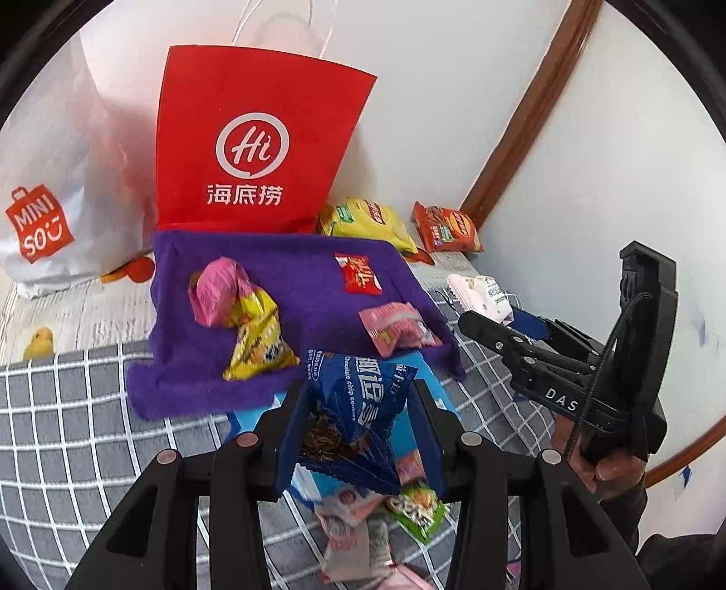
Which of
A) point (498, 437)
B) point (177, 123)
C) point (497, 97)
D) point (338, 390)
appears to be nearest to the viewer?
point (338, 390)

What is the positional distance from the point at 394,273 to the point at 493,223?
421mm

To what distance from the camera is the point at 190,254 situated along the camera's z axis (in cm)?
29.3

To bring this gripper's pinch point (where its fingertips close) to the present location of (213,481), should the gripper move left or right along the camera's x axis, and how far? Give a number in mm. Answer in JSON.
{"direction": "left", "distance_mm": 36}

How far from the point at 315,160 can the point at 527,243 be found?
542mm

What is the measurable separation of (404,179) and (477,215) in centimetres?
26.0

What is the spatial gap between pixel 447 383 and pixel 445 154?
18.91 inches

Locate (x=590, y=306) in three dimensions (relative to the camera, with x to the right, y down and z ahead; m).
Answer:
(0.511, -0.020, 0.456)

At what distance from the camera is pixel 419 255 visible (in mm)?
533

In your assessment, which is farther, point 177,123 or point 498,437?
point 498,437

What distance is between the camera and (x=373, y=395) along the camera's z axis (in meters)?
0.107

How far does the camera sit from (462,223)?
1.974 ft

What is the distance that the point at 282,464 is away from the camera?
0.068m

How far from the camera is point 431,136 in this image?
18.46 inches

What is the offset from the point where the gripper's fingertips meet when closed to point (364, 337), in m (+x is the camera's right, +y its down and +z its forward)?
(0.008, -0.008, 0.205)

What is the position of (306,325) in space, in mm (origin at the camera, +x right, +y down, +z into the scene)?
(-59, 12, 318)

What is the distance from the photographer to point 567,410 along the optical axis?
11.4cm

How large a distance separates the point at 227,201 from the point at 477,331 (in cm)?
30.8

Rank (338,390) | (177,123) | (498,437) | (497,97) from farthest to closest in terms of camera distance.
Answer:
(497,97) > (498,437) > (177,123) > (338,390)

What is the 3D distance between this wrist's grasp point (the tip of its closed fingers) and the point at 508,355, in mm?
97

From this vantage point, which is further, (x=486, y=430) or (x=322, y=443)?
(x=486, y=430)

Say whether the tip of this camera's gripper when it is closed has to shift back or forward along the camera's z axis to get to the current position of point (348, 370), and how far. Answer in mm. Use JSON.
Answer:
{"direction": "back", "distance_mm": 20}

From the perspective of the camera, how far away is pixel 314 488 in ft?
0.559

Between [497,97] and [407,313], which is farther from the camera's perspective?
[497,97]

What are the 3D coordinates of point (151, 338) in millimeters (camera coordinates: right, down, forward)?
(-191, 21, 207)

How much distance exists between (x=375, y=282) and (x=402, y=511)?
11.41 inches

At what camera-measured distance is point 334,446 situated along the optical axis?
0.106 m
